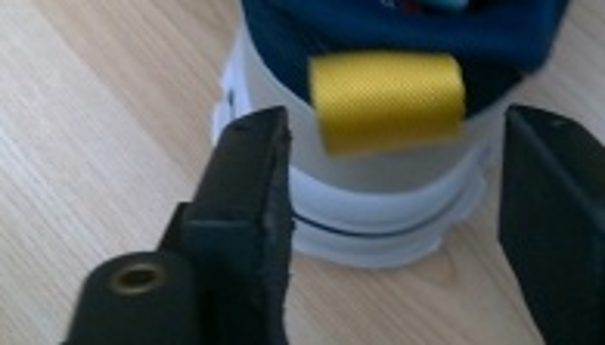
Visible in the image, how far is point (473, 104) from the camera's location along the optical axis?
9.5 cm

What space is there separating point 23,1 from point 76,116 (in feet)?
0.135

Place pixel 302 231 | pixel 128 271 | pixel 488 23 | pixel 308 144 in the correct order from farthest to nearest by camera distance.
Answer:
pixel 302 231
pixel 308 144
pixel 488 23
pixel 128 271

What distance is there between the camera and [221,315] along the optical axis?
0.076 meters

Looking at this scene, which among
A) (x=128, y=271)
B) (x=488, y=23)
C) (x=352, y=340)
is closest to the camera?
(x=128, y=271)

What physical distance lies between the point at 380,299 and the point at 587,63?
9.6 cm

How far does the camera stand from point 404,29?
10.1 centimetres

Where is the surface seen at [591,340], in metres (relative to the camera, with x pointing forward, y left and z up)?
(0.075, -0.032, -0.019)

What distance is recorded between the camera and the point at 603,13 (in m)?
0.204

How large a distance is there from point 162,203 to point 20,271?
45 mm

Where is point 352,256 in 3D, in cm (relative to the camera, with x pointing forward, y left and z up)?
(18.1, -1.3, -2.2)

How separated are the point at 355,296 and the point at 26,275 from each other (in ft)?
0.314

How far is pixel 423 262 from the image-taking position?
199 mm

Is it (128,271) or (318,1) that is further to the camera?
(318,1)

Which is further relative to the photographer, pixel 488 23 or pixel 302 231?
pixel 302 231

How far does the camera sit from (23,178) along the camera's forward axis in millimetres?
206

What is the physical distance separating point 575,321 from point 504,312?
4.89 inches

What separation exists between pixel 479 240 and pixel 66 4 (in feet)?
0.479

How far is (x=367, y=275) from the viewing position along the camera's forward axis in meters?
0.199

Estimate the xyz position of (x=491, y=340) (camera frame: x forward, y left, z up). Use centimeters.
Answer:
(19.6, -5.5, -4.8)

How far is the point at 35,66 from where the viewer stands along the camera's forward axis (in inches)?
8.25

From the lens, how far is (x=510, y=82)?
0.093 meters

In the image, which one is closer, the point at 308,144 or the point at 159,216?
the point at 308,144
